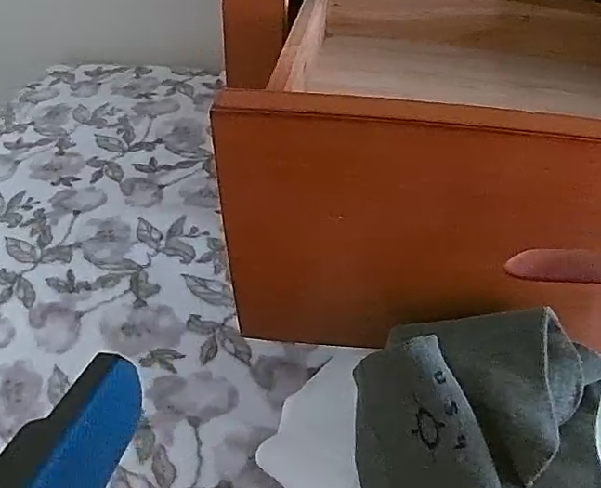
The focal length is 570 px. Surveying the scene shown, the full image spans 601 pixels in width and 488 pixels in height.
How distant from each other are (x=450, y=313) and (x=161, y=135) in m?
0.50

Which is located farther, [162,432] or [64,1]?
[64,1]

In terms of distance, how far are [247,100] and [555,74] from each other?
1.141ft

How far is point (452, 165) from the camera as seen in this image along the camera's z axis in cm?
22.4

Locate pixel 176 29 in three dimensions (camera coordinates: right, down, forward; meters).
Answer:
(-0.194, -0.315, 0.798)

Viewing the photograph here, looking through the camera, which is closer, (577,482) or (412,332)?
(577,482)

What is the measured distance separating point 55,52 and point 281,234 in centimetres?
77.9

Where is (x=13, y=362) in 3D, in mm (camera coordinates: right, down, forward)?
(-249, 104, 440)

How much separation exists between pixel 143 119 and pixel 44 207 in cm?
19.4

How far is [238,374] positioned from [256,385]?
0.02 metres

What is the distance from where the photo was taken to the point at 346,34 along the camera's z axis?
49.4 cm

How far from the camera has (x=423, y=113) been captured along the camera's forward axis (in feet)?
0.70

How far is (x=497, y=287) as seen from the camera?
268 mm

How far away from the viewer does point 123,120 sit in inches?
28.09

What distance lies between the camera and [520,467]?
0.21 m

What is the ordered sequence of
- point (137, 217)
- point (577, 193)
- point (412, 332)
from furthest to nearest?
1. point (137, 217)
2. point (412, 332)
3. point (577, 193)

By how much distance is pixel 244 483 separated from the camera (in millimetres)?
371

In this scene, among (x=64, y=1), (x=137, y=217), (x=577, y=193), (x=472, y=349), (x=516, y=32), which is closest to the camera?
(x=577, y=193)

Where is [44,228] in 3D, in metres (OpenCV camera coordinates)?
(-0.273, -0.012, 0.562)

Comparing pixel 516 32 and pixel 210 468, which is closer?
pixel 210 468

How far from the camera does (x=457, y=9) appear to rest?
465 millimetres

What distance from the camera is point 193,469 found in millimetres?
378

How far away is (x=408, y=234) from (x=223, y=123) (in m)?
0.10
